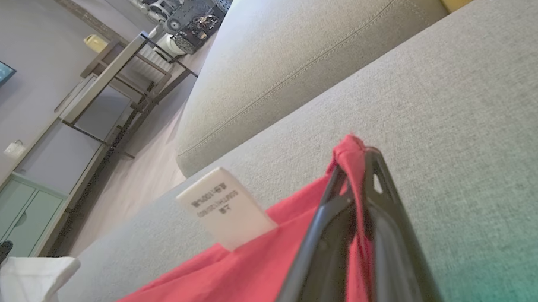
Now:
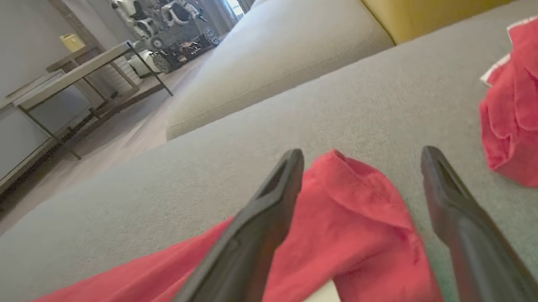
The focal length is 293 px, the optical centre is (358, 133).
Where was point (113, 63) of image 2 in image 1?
[139, 55]
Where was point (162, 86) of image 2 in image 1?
[188, 71]
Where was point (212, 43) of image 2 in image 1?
[226, 11]
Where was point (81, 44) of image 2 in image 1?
[104, 42]
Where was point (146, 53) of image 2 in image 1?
[168, 37]
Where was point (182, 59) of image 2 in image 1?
[202, 36]
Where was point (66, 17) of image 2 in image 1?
[83, 18]
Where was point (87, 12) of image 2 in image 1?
[101, 7]
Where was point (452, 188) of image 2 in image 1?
on the gripper
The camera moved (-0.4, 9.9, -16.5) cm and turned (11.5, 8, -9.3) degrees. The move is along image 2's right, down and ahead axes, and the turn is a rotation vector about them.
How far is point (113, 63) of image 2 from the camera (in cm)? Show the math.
Match in image 1: (139, 55)
Lens distortion: too large to triangulate
Depth by eye ≈ 271.2 cm
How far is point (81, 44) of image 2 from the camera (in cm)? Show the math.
Match in image 1: (104, 42)
Lens distortion: too large to triangulate
Depth by eye ≈ 251.2 cm
